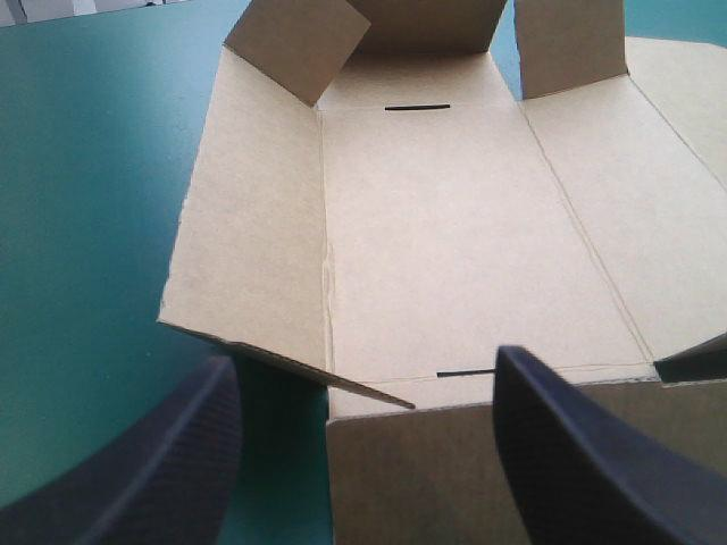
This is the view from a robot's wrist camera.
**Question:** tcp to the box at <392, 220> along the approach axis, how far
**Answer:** Approx. 285mm.

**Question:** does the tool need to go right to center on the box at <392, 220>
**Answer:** Yes

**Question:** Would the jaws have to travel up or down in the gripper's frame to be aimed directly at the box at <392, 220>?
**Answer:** Down.

